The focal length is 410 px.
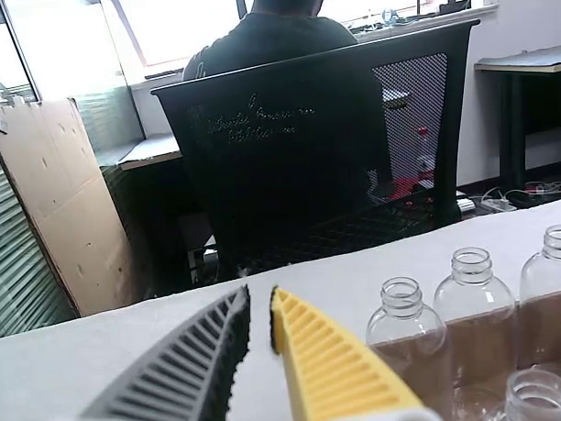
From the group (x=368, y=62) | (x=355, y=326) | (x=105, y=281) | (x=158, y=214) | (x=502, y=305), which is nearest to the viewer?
(x=502, y=305)

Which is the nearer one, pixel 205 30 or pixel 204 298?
pixel 204 298

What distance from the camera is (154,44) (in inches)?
69.63

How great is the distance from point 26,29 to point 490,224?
43.85 inches

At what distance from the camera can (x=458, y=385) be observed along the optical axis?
250mm

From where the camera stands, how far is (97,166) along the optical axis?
1.214 m

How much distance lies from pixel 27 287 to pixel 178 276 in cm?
85.9

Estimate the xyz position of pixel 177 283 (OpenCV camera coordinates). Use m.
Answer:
(-0.406, 0.289, 1.626)

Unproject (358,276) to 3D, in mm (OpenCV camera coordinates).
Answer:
(79, 66, 415)

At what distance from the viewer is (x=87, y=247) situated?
1.034m

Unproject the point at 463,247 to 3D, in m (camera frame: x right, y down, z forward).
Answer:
(0.188, 0.038, 0.426)

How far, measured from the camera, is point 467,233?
44.8cm

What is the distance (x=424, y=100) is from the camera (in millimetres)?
633

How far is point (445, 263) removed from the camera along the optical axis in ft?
1.326

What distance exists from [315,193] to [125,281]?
783 mm

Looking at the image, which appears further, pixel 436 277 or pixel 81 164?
pixel 81 164

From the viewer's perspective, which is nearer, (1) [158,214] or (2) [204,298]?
(2) [204,298]

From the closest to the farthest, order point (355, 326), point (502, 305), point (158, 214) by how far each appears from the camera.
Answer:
point (502, 305)
point (355, 326)
point (158, 214)

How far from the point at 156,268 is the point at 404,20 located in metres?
1.604

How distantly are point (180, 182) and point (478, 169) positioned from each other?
55.38 inches

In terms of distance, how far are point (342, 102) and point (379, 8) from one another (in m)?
1.675

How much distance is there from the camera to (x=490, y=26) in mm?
1883

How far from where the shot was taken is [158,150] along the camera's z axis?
4.710 feet
